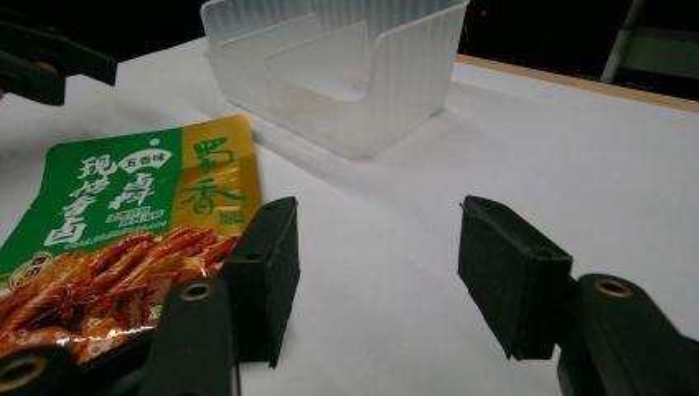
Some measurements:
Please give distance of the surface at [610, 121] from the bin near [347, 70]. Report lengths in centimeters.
~25.0 cm
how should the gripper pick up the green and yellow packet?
gently, by an edge, without puncturing it
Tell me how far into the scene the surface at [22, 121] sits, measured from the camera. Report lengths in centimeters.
~37.7 cm
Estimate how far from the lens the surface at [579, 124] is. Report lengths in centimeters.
~30.5 cm
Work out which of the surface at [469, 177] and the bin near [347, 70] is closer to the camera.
The surface at [469, 177]
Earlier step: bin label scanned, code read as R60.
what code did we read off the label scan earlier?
R60
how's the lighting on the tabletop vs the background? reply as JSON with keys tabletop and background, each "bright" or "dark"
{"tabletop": "bright", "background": "dark"}
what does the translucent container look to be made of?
thin, frosted plastic
